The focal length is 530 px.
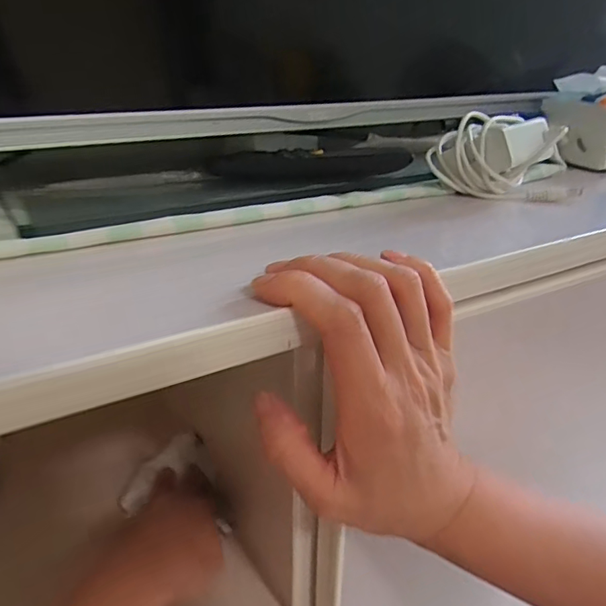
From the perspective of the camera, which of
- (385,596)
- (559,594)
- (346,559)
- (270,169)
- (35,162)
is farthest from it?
(35,162)

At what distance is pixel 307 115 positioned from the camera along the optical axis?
1.331 feet

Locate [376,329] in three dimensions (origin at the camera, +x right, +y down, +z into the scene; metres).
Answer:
(0.030, 0.011, 0.217)

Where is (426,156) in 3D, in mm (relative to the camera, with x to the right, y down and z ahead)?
(92, -110, 398)

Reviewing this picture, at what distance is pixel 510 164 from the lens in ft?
1.165

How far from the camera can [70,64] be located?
36.22 inches

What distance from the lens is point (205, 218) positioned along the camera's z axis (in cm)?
31.4

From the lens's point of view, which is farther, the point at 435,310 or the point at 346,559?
the point at 346,559

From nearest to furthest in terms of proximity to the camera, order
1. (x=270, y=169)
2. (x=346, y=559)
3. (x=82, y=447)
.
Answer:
(x=346, y=559), (x=270, y=169), (x=82, y=447)

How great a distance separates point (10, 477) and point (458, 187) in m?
0.420

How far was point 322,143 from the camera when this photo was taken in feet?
1.521

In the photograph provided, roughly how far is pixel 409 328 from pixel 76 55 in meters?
0.931

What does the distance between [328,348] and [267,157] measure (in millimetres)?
202

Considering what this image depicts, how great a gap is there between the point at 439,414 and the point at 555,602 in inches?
3.66

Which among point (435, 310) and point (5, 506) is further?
point (5, 506)

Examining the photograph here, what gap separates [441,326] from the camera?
24.1cm

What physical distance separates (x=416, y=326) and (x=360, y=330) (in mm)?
35

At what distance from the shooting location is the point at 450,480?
0.805ft

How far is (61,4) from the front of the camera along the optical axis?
0.874 m

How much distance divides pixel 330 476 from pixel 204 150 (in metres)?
0.306

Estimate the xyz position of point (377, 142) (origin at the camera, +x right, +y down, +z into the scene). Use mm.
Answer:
(62, -133, 442)

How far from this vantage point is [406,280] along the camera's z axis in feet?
0.740

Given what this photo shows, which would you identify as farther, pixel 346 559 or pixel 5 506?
pixel 5 506
